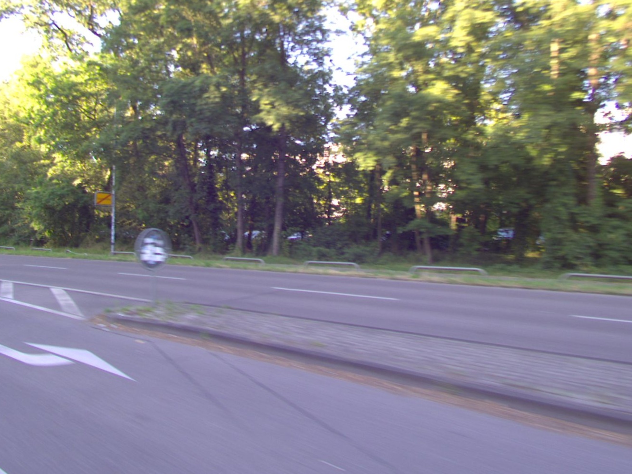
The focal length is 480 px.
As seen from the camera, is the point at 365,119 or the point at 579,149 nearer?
the point at 579,149

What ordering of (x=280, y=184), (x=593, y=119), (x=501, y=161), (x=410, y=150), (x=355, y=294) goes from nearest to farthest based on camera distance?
(x=355, y=294), (x=593, y=119), (x=410, y=150), (x=501, y=161), (x=280, y=184)

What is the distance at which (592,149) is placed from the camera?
16.8m

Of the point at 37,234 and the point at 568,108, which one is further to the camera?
the point at 37,234

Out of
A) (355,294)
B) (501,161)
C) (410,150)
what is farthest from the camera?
(501,161)

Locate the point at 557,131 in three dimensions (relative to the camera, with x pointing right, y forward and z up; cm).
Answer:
(716, 1509, 308)

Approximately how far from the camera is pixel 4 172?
35.4 meters

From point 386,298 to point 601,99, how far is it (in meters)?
9.96

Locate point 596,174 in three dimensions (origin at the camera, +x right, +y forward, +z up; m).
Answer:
(9.16, 16.81, 2.02)

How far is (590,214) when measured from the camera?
15.4 meters

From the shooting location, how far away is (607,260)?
14.9m

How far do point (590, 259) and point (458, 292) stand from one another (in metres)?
6.85

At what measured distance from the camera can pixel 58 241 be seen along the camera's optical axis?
29.3m

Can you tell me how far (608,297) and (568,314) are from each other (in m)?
2.48

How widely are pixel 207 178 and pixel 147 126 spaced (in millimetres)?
5227

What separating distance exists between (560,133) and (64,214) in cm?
2670

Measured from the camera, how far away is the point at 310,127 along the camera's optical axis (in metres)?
21.1

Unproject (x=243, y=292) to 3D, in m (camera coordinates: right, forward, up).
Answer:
(-1.66, 10.71, -1.22)

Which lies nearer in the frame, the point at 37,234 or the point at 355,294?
the point at 355,294

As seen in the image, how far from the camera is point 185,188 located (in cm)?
2523

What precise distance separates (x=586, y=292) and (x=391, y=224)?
20234mm

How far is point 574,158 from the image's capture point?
14877 mm

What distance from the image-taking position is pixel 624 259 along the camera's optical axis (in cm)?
1452
